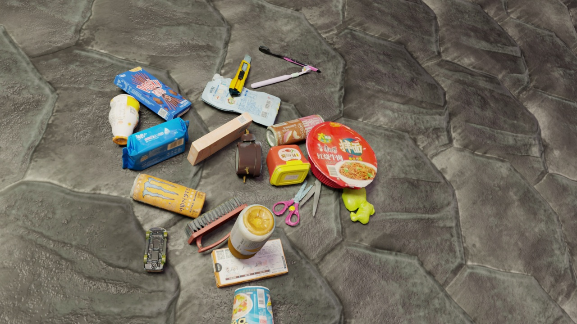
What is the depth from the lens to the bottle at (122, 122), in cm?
90.4
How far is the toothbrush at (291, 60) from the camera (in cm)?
117.1
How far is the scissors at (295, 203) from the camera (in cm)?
98.3
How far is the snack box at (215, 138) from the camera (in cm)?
94.8
